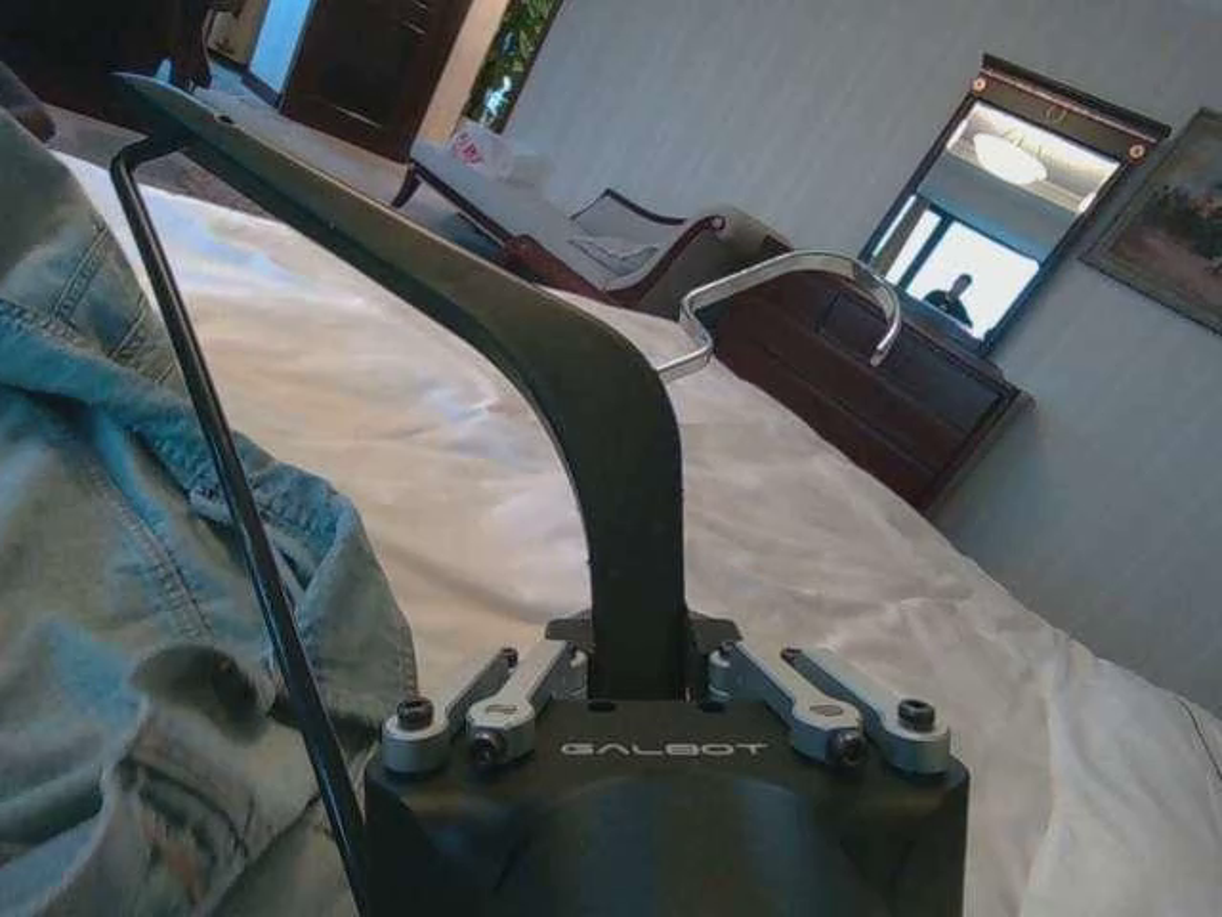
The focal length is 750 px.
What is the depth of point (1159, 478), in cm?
277.6
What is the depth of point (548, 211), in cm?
395.9
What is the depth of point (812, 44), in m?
3.455
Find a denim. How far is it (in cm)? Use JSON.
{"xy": [155, 768], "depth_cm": 19.9}
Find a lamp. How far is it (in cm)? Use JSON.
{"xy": [999, 153], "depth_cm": 300.6}
